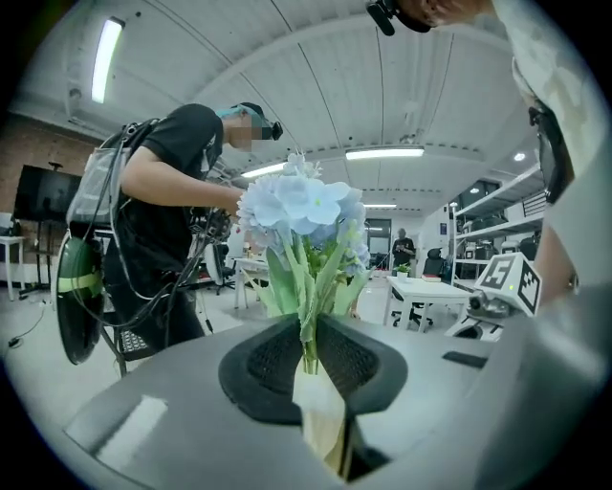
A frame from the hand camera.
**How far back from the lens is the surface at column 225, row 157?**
Around 264.0 cm.

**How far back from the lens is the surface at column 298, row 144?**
Around 231.0 cm.

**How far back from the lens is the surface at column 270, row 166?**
Around 242.8 cm.

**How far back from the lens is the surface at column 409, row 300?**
Around 88.1 cm.

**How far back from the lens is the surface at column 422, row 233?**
Around 450.8 cm.

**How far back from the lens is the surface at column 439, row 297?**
Around 80.6 cm.

